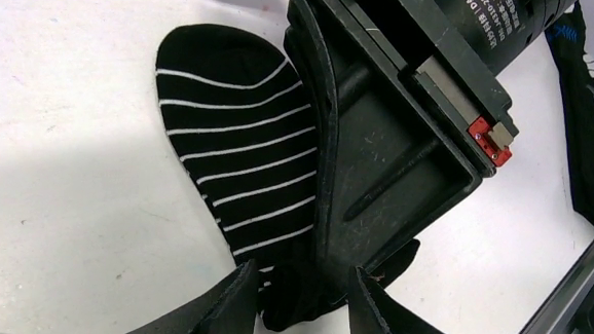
> Would the gripper still be short of the sock located at (x=235, y=109) after advancing 3.5 cm in the direction it points?
Yes
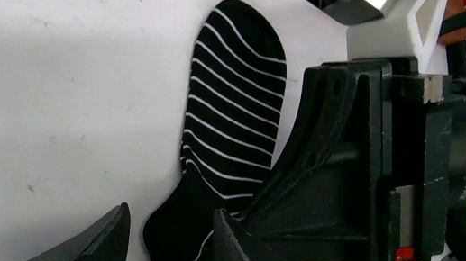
> Would the gripper still be short of the sock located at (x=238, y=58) after advancing 7 cm in the direction it points?
Yes
